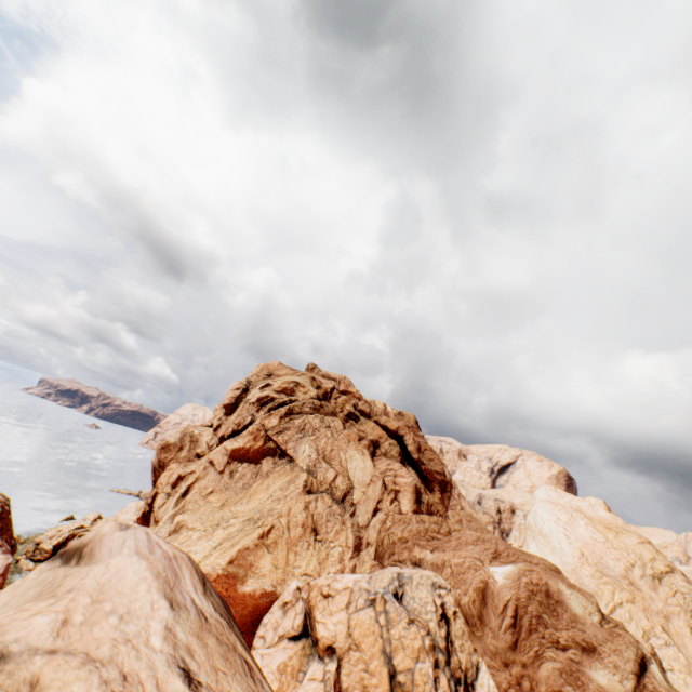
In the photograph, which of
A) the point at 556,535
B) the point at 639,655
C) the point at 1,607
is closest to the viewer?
the point at 1,607

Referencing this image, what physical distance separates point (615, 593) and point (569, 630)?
9.14 meters

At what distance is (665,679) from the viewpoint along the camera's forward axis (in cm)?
1956

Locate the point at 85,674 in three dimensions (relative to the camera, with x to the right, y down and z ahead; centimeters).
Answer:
(-129, 162, 171)

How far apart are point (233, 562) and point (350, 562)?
959cm

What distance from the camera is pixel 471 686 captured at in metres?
20.0

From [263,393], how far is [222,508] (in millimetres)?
11875

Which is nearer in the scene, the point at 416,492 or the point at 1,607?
the point at 1,607

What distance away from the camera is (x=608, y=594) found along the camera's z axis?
2667 centimetres

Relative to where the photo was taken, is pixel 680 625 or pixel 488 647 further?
pixel 680 625

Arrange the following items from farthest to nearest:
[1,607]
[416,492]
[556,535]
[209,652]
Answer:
1. [416,492]
2. [556,535]
3. [1,607]
4. [209,652]

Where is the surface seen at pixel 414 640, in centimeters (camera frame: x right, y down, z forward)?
(404, 1734, 2036)

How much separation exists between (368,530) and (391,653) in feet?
39.8

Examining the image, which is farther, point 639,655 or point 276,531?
point 276,531

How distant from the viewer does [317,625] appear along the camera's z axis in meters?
21.9

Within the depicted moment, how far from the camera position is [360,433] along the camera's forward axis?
41.2 m

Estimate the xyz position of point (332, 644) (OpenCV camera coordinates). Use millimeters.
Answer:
(-806, 17821, 20625)

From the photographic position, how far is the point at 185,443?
47906 mm

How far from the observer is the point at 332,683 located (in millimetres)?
19031

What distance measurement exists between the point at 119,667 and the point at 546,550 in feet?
128

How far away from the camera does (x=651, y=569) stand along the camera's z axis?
26.5 meters

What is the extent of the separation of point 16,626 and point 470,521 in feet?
124

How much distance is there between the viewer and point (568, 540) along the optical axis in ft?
102
